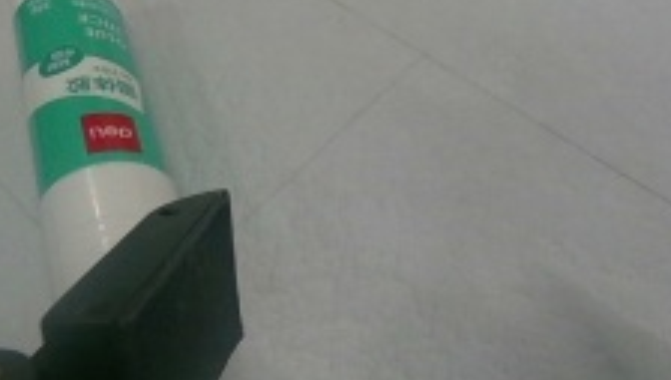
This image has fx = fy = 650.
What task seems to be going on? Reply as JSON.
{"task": "reaching for or handling a glue stick with a gripper"}

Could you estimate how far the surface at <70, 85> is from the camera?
14.2 centimetres

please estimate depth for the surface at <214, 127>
16.3 centimetres

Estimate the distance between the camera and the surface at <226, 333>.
9.4 centimetres

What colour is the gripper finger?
The gripper finger is black.

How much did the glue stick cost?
Can't tell from the photo.

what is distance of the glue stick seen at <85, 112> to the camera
13.8 centimetres

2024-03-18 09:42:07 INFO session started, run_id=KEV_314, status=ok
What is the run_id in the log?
KEV_314

